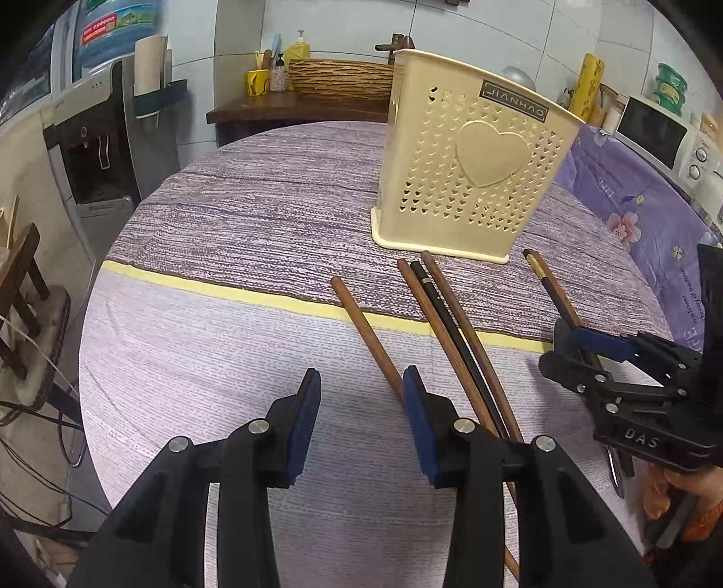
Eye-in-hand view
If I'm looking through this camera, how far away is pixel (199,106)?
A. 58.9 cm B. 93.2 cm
A. 58.9 cm

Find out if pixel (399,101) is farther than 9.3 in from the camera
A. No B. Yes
A. No

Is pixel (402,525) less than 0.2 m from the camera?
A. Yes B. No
A. Yes

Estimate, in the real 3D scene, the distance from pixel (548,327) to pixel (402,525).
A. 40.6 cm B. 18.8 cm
B. 18.8 cm

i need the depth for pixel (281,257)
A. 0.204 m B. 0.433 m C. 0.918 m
A. 0.204 m

